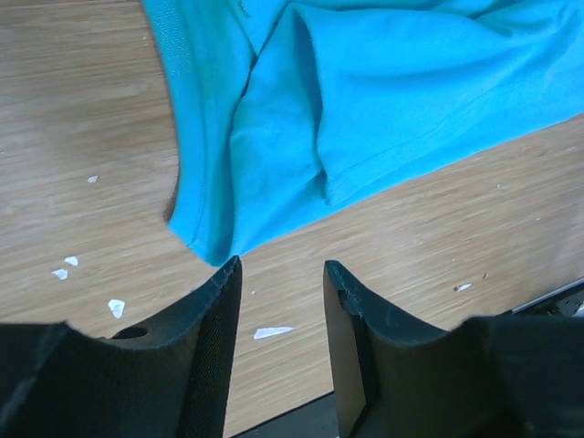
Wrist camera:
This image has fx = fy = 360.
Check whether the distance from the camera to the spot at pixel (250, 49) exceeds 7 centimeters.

yes

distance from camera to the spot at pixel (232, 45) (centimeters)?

Maybe 16.6 centimeters.

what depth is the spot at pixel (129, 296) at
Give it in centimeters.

22.4 centimeters, roughly.

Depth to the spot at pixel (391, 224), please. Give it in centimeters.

I'd estimate 28.8 centimeters.

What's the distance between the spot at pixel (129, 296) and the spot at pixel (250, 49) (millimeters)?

~163 millimeters

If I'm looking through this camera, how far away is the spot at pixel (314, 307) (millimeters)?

Roughly 306 millimeters.

